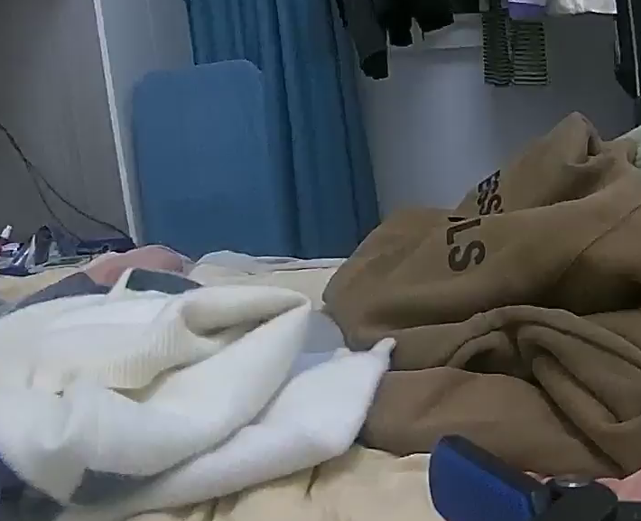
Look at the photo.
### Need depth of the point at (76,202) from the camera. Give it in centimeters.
183.2 cm

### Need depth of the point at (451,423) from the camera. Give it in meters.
0.505 m

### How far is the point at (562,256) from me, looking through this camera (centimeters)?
58.9 cm

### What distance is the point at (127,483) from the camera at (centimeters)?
43.2 cm

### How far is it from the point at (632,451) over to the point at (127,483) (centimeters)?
36.4 cm

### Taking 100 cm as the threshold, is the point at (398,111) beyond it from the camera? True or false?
True

